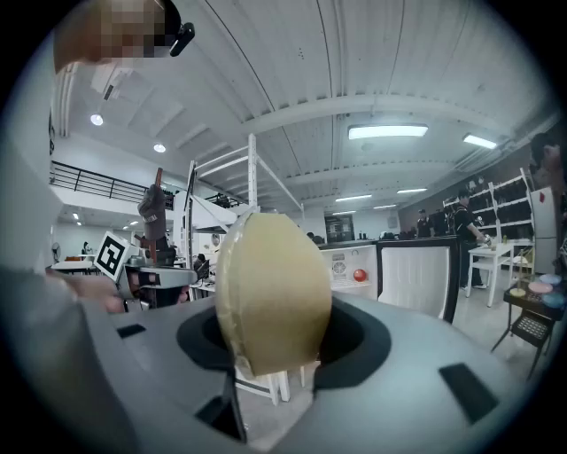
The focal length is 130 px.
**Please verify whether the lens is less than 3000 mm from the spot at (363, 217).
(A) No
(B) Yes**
A

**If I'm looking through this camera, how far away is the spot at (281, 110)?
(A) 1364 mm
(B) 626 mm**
A

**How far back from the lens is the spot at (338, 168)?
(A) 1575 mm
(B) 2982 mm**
B

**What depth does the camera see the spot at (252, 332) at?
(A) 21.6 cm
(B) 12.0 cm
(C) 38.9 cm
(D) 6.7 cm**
D

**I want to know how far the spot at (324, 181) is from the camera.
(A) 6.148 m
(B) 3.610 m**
B

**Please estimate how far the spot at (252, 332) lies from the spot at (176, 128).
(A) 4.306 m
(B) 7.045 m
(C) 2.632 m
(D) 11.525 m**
C

